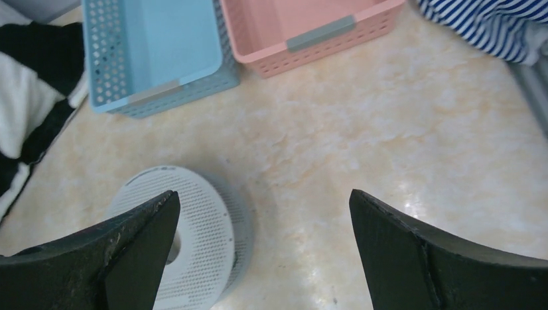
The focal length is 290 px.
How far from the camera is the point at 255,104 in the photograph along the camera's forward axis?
1.398 ft

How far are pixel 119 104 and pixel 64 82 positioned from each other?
20.2 cm

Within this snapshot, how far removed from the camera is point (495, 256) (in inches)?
2.67

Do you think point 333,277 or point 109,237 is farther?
point 333,277

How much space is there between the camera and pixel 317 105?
401 millimetres

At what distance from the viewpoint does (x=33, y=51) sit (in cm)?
46.1

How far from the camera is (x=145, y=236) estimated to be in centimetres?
10.6

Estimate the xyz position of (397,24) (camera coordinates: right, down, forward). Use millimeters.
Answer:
(168, -178, 388)

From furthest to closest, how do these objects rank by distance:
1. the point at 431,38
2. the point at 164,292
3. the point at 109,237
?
the point at 431,38 → the point at 164,292 → the point at 109,237

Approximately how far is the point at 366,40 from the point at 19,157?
0.609 meters

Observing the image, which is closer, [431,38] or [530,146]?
[530,146]

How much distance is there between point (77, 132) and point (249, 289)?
1.351 feet

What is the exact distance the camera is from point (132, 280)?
0.096 m

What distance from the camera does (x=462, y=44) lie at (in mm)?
363

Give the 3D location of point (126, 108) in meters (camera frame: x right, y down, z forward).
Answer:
(-0.215, -0.067, 0.414)

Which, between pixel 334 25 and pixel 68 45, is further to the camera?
pixel 68 45

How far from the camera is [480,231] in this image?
1.077ft

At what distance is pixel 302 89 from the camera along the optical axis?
1.346ft

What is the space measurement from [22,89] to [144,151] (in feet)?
0.710

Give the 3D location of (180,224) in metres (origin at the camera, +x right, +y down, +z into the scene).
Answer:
(-0.118, 0.088, 0.357)

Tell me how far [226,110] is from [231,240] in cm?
19.7

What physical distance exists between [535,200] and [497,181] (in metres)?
0.040

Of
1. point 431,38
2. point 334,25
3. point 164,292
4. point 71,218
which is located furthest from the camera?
point 71,218
